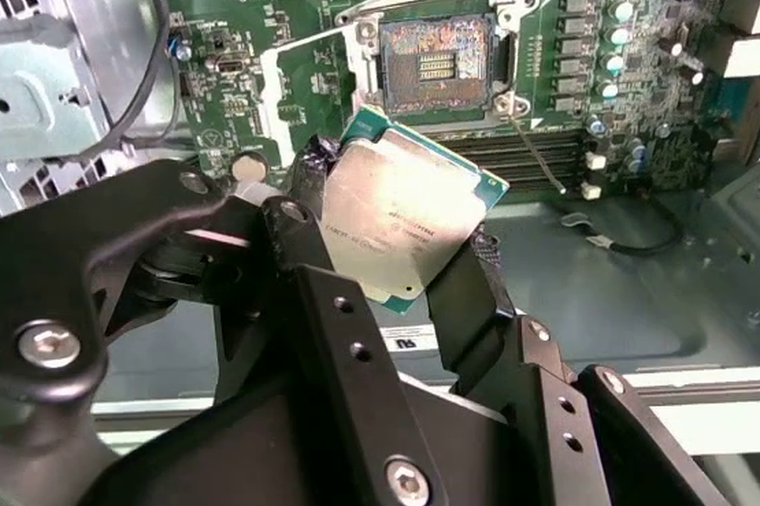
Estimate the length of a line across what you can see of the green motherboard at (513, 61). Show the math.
Real size ≈ 27.8 cm
Opposite edges: (182, 61), (703, 61)
Size in the image = 703 - 182 = 521 px
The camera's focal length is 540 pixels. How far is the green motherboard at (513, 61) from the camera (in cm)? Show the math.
Depth = focal length * real size / size in the image = 540 * 27.8 / 521 = 28.8 cm
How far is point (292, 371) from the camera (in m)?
0.080
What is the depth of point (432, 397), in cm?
8.9
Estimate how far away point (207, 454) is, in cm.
6.2
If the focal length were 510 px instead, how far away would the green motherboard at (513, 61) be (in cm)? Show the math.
Depth = focal length * real size / size in the image = 510 * 27.8 / 521 = 27.2 cm
